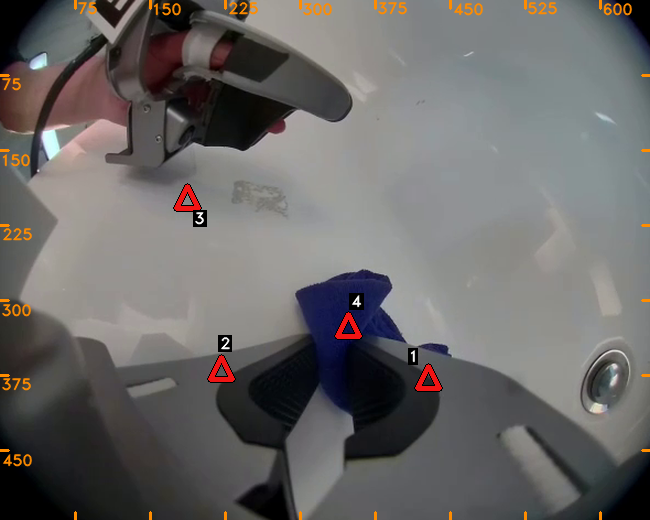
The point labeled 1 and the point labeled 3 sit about 8 inches from each other.
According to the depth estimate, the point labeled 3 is 5 inches from the camera.
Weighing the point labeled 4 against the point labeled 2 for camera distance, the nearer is the point labeled 2.
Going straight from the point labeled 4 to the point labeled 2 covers 2 inches.
